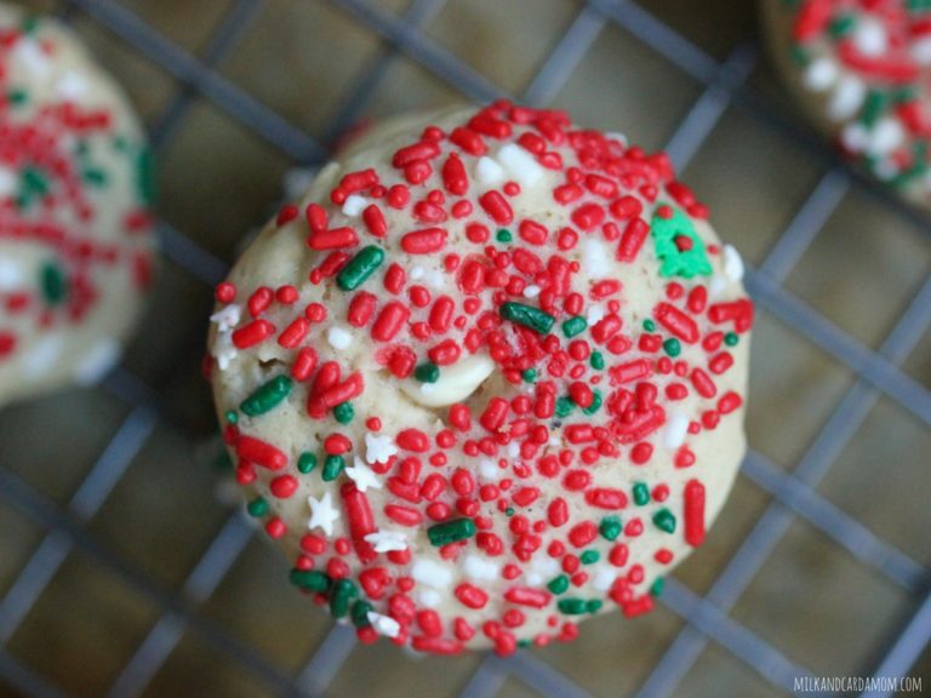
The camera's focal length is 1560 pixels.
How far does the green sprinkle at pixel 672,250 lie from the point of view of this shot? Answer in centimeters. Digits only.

14.6

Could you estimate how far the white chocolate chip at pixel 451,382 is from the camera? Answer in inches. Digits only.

5.5

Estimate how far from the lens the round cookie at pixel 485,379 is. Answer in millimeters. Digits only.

143

